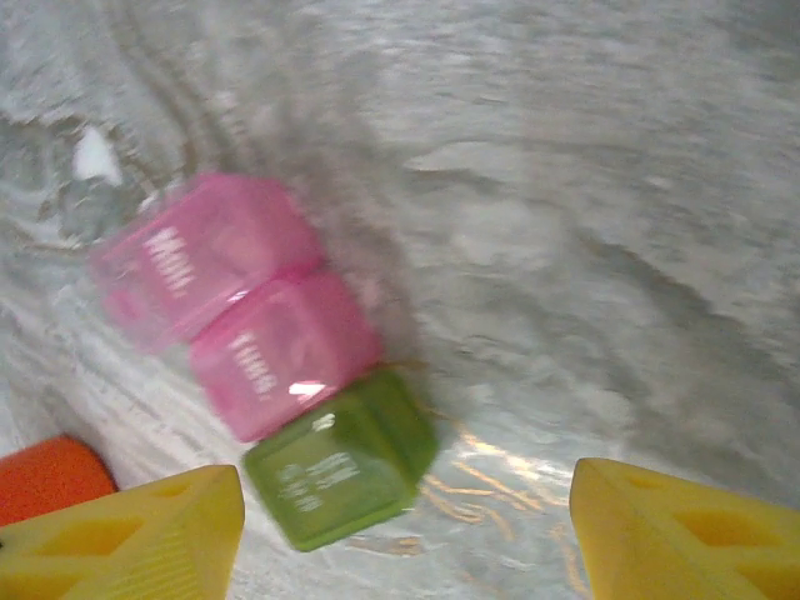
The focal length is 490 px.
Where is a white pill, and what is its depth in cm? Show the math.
Pixel: (94, 151)
Edge pixels: (97, 131), (97, 178)
Size in pixels = 178 - 131 = 47 px
Real size ≈ 1.4 cm
Distance = focal length × real size / size in pixels = 490 × 1.4 / 47 = 14.6 cm
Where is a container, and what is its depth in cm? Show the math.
Pixel: (281, 355)
Edge pixels: (208, 397), (357, 302)
Size in pixels = √((357 - 208)² + (397 - 302)²) = 177 px
Real size ≈ 4.3 cm
Distance = focal length × real size / size in pixels = 490 × 4.3 / 177 = 11.9 cm
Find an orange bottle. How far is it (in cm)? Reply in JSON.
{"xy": [44, 478], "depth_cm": 17.3}
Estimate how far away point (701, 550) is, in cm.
6.0
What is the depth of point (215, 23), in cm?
12.7
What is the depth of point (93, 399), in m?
0.18
